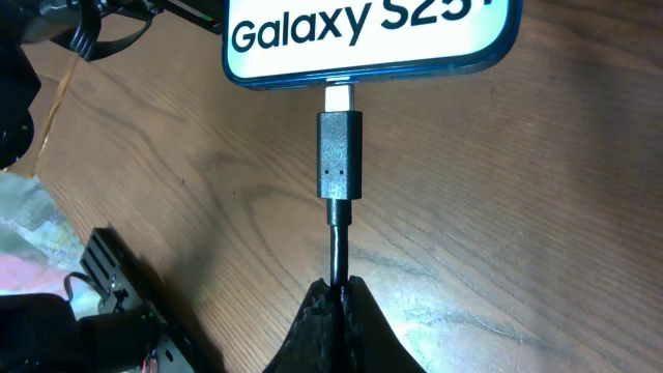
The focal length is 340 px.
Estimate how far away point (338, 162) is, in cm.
9.1
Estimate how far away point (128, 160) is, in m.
0.50
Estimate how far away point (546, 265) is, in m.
0.21
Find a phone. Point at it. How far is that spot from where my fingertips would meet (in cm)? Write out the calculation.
Where the fingertips would meet: pixel (327, 308), depth ≈ 9.5 cm
Phone: pixel (300, 42), depth ≈ 8.2 cm
Ahead = object depth − fingertip depth = 8.2 − 9.5 = -1.3 cm
Right of the fingertips ≈ -0.6 cm
Down from the fingertips ≈ -7.0 cm
Distance = √(ahead² + right² + down²) = √((-1.3)² + (-0.6)² + (-7.0)²) = 7.1 cm
